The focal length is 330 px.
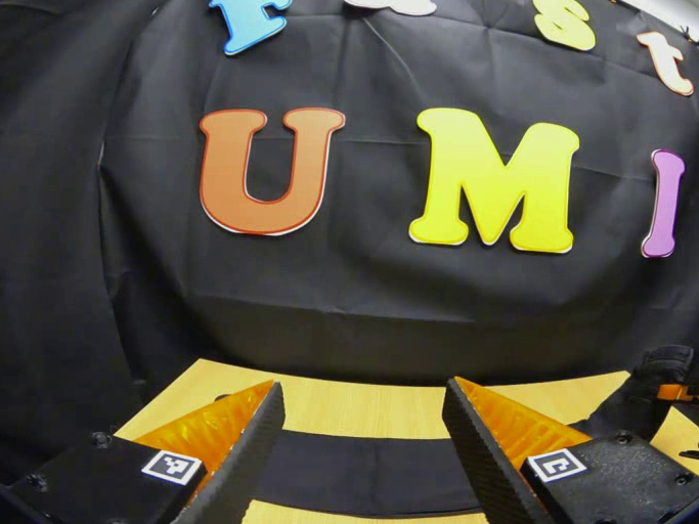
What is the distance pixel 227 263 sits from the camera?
655mm

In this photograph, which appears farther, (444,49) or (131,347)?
(131,347)

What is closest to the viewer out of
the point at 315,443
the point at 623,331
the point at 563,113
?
the point at 315,443

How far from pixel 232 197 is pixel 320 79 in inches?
13.42

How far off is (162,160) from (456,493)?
0.91m

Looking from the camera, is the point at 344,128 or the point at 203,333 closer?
the point at 344,128

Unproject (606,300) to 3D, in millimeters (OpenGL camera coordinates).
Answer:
(624, -112, -616)

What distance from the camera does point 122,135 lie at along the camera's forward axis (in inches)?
24.08

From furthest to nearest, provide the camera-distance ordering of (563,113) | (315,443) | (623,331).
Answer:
(623,331) > (563,113) > (315,443)

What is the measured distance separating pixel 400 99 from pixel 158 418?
84.2cm

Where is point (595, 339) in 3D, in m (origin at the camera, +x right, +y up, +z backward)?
(0.617, -0.229, -0.638)

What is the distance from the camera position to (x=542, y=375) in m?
0.66

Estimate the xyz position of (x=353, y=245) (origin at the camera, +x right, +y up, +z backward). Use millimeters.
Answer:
(8, 37, -631)

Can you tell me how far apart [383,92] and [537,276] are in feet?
1.80

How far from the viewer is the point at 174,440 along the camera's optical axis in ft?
0.27

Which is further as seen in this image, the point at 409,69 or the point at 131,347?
the point at 131,347

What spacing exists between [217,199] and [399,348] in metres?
0.52

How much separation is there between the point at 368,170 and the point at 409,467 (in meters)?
0.60

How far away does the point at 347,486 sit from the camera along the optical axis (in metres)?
0.37

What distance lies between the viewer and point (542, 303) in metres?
0.63

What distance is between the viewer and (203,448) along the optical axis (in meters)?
0.08

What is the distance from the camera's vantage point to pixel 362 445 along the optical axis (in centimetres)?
46.5

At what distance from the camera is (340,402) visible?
60.3 centimetres
